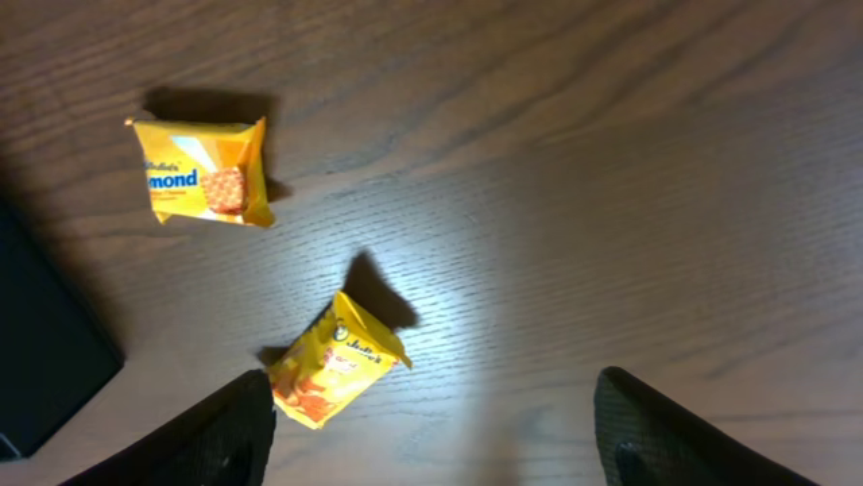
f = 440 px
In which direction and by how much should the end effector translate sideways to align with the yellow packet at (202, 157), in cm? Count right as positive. -11.3
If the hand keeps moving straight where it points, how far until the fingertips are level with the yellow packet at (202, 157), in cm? 14.3
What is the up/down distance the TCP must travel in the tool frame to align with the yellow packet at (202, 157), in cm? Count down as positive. -1.9
